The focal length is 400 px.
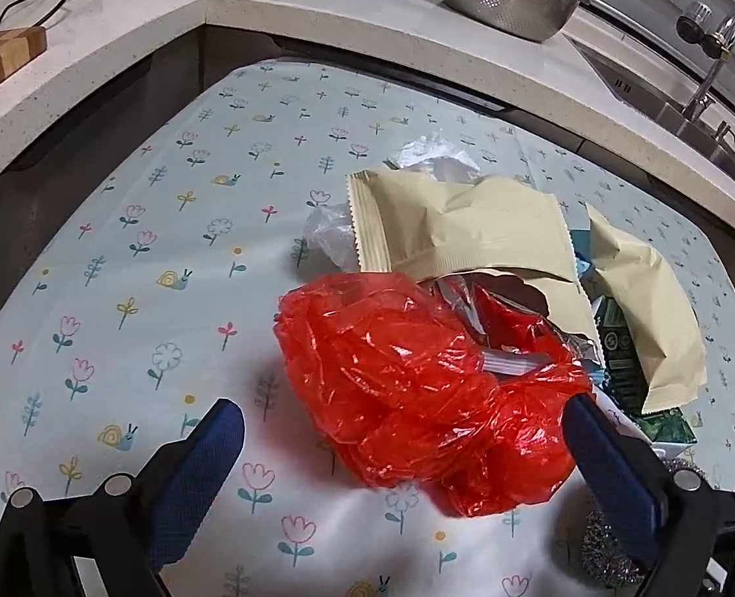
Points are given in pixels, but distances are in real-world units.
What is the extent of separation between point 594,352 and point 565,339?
0.018 metres

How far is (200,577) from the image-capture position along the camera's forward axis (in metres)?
0.131

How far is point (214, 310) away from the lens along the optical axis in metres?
0.210

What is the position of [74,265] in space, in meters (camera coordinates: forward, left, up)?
(0.204, 0.186, 0.018)

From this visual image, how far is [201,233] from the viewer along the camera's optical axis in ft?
0.788

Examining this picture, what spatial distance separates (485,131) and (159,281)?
356 mm

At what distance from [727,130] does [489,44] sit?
0.826 metres

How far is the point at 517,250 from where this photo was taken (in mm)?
163

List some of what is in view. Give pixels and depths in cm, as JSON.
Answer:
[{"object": "crumpled red plastic bag", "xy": [417, 380], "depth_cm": 12.3}, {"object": "flowered tablecloth", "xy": [105, 315], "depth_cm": 19.2}]

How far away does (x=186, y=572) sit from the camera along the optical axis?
5.13 inches

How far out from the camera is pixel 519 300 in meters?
0.171

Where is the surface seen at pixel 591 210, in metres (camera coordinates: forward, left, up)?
(0.225, -0.143, 0.056)

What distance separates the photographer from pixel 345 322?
0.118 m

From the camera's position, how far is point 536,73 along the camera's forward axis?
0.385 m

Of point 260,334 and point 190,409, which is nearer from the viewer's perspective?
point 190,409

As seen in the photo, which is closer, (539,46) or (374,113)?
(374,113)

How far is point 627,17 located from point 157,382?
115.7 centimetres
